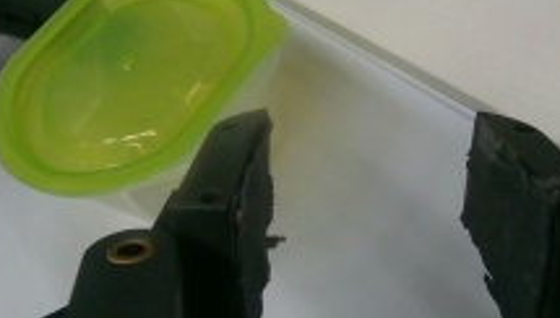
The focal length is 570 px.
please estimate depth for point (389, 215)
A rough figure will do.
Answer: 0.20 metres
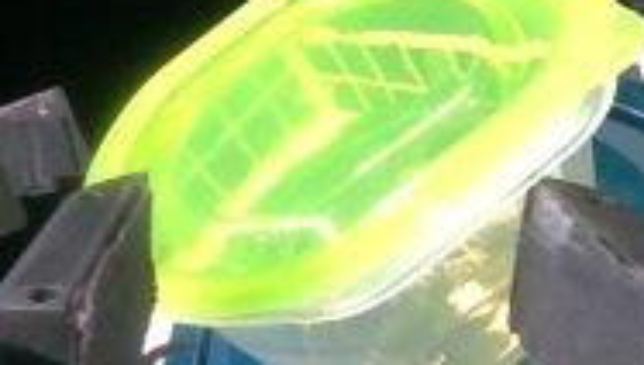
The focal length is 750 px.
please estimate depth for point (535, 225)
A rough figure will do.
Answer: 0.10 metres
